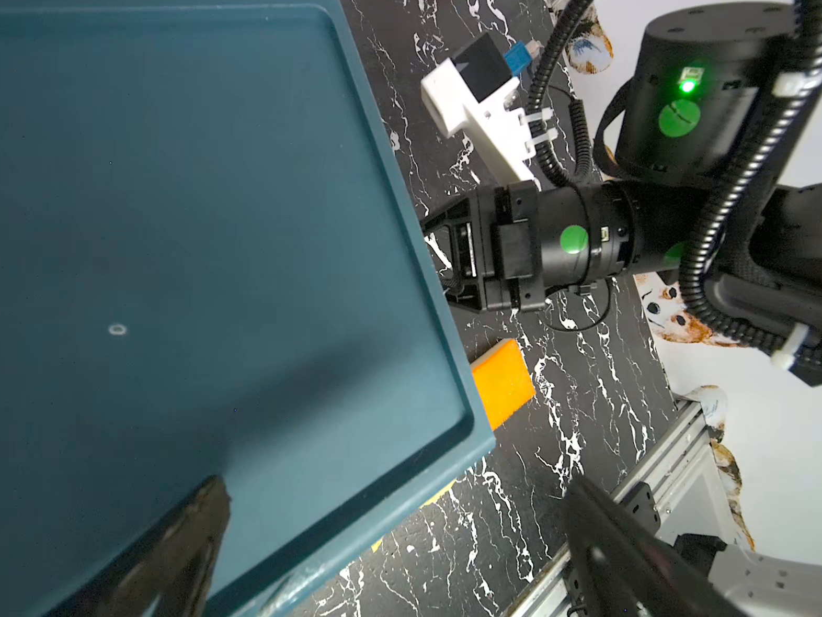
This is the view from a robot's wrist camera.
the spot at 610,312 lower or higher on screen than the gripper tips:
higher
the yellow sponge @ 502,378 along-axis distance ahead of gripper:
26.2 centimeters
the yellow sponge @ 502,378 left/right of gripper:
right
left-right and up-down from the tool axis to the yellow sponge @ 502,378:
right by 12.1 centimeters, down by 17.7 centimeters
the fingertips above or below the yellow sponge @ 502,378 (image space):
below
